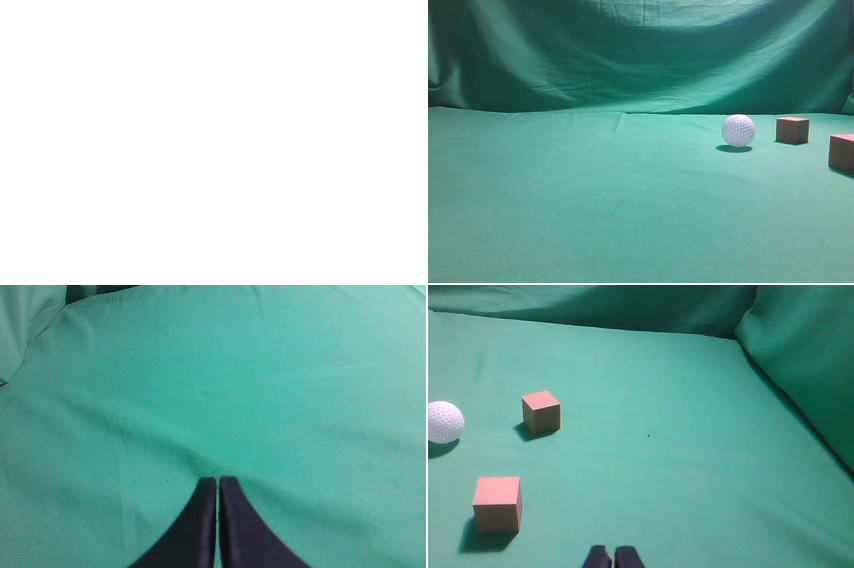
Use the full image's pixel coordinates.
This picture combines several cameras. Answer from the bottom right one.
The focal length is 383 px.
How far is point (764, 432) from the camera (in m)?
0.439
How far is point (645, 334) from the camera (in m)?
0.661
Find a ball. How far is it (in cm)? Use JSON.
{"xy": [441, 422], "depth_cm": 35.4}
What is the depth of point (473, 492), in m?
0.325
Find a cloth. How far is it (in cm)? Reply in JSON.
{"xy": [808, 355], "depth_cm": 45.2}
